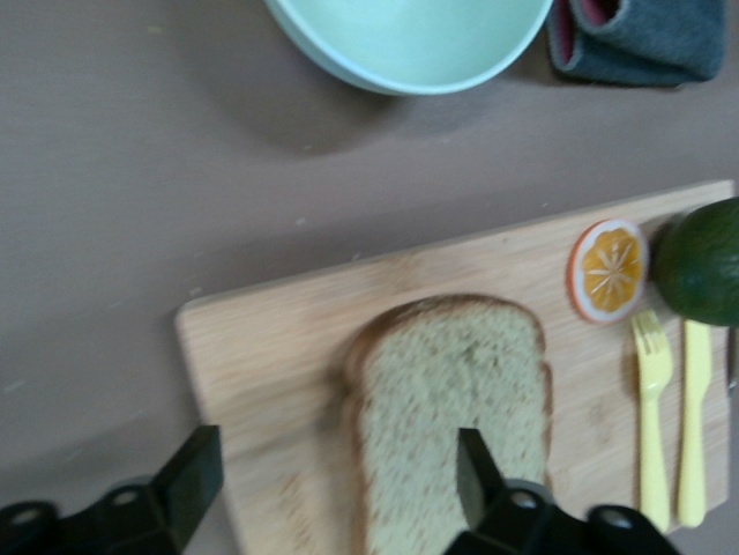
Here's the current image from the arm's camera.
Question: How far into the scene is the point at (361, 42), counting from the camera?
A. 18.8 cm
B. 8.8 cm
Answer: A. 18.8 cm

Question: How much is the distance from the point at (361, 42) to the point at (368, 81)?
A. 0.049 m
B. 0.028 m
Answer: A. 0.049 m

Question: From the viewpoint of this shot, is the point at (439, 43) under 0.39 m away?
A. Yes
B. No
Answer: A. Yes

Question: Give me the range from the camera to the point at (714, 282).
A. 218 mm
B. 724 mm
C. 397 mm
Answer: A. 218 mm

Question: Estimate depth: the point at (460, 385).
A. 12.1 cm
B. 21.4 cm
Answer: B. 21.4 cm

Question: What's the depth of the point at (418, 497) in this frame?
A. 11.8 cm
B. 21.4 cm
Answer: B. 21.4 cm

